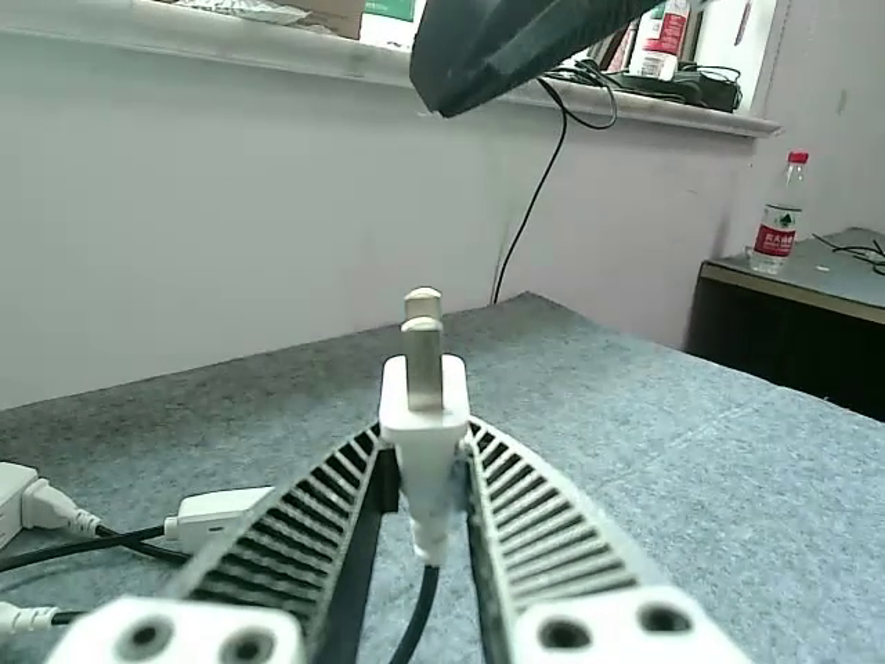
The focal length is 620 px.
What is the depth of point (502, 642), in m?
0.077
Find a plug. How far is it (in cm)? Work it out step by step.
Pixel: (425, 404)
Opposite edges: (380, 422), (467, 430)
Size in the image = √((467 - 380)² + (430 - 422)²) = 87 px
Actual size ≈ 1.6 cm
Depth = focal length × actual size / size in the image = 620 × 1.6 / 87 = 11.4 cm
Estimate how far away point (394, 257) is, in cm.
63.8
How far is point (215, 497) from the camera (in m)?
0.310
